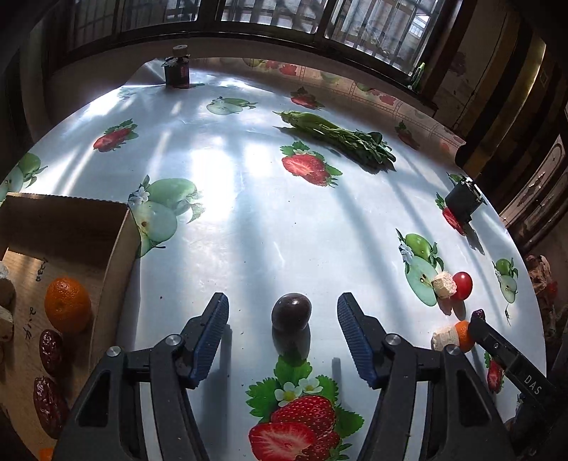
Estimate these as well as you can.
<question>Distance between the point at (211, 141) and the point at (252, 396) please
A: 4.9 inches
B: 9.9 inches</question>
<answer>B: 9.9 inches</answer>
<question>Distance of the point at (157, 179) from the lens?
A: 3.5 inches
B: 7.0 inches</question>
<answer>B: 7.0 inches</answer>
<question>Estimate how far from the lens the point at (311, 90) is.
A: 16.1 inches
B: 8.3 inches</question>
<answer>A: 16.1 inches</answer>
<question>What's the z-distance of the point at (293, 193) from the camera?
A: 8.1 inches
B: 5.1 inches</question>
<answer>A: 8.1 inches</answer>
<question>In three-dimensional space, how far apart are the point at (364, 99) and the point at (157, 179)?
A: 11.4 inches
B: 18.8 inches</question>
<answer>B: 18.8 inches</answer>
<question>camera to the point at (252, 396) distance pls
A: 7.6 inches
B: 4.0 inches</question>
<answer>B: 4.0 inches</answer>
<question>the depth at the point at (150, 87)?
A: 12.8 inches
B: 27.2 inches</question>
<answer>A: 12.8 inches</answer>
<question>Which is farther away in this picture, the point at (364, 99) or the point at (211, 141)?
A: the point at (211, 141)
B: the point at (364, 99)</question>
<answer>B: the point at (364, 99)</answer>
